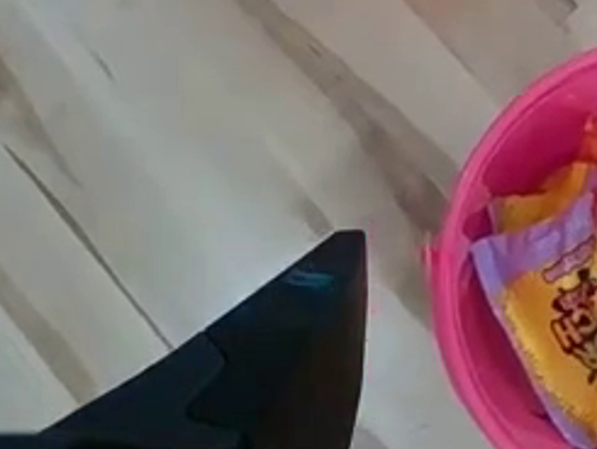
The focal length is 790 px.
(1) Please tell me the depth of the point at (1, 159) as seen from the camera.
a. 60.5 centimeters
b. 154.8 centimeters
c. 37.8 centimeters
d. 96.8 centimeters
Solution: c. 37.8 centimeters
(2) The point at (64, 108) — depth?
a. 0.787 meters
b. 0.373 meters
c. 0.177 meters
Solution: b. 0.373 meters
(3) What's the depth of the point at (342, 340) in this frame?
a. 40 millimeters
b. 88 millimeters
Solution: b. 88 millimeters
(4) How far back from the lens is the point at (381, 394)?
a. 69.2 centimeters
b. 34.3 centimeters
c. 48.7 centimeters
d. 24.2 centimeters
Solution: b. 34.3 centimeters
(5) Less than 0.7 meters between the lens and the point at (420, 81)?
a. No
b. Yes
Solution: b. Yes
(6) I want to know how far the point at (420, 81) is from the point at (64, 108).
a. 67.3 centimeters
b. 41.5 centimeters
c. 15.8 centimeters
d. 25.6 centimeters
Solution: c. 15.8 centimeters
